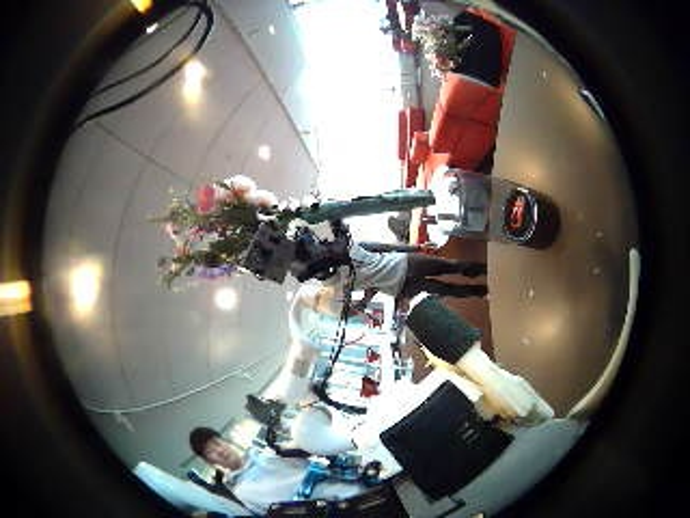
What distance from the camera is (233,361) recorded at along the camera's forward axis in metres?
1.87

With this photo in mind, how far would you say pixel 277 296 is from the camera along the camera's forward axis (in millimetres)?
2998

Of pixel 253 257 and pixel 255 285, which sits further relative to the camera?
pixel 255 285

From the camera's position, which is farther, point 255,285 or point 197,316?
point 255,285

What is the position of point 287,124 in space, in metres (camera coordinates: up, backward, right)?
(2.868, -2.854, -1.127)

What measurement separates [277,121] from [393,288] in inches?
139.24

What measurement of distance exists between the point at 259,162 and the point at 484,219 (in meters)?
2.95

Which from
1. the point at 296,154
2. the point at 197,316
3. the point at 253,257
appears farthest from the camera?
the point at 296,154

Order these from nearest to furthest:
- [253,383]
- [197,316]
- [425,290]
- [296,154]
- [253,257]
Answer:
[253,257]
[425,290]
[197,316]
[253,383]
[296,154]

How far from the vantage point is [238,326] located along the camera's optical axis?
6.674 feet

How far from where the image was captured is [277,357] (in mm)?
2909

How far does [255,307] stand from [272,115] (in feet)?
11.48

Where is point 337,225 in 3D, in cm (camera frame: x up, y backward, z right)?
(6.0, -32.4, -0.4)

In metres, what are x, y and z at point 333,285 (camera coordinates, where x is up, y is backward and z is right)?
(-0.090, -0.472, -0.018)

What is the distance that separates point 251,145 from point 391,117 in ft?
12.69

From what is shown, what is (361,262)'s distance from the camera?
47.37 inches

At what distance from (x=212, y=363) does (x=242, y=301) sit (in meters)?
1.00

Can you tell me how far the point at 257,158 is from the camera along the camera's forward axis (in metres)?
2.21

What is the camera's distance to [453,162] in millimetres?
1299

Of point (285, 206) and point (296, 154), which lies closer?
point (285, 206)

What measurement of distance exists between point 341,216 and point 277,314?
3.22 metres

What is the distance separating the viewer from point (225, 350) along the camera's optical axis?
1754 mm

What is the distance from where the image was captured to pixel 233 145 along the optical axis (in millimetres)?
1705
